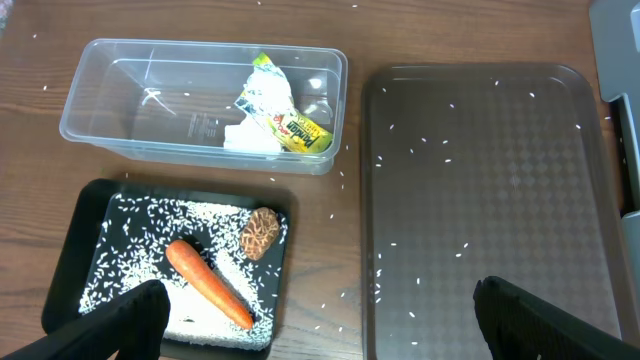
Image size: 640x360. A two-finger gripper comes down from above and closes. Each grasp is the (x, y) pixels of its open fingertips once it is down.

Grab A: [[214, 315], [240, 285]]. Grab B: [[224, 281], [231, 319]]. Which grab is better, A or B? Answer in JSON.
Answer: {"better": "A", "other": "too_narrow"}

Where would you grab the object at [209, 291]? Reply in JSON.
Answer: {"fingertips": [[198, 300], [226, 271]]}

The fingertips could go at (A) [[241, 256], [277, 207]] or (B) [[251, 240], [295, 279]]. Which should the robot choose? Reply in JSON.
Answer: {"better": "A", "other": "finger_hits_object"}

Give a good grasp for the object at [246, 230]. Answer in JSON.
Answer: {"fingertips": [[252, 268], [279, 204]]}

